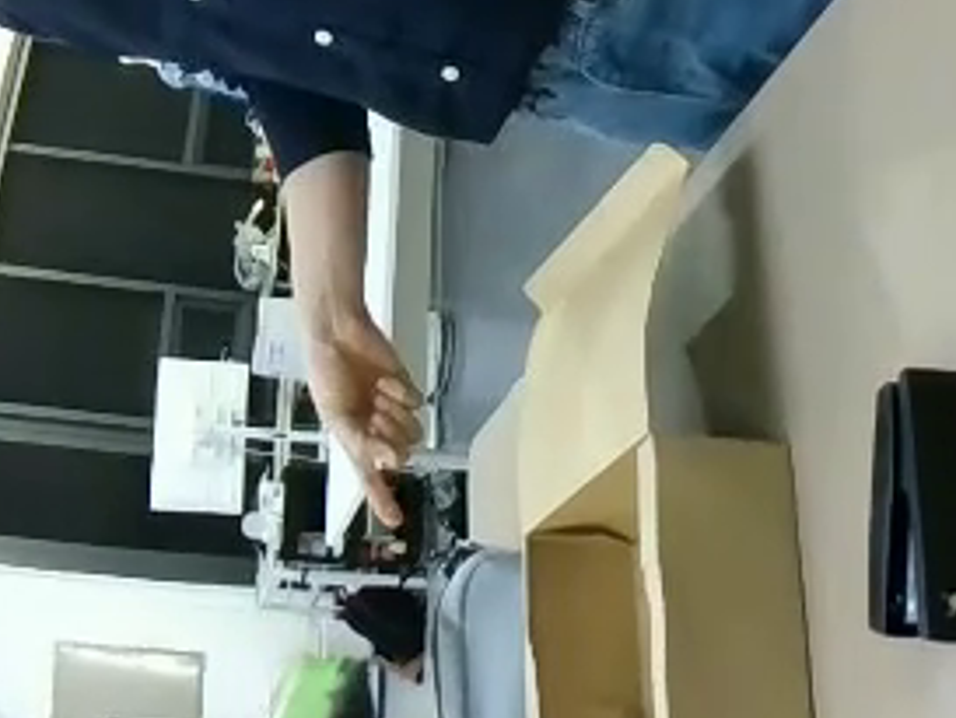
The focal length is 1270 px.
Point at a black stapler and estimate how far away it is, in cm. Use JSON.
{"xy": [926, 527], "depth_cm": 52.5}
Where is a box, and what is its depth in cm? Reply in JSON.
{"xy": [656, 527], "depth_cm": 65.2}
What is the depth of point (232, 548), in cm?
617.7
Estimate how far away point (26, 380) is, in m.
6.045
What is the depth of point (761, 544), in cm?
66.9
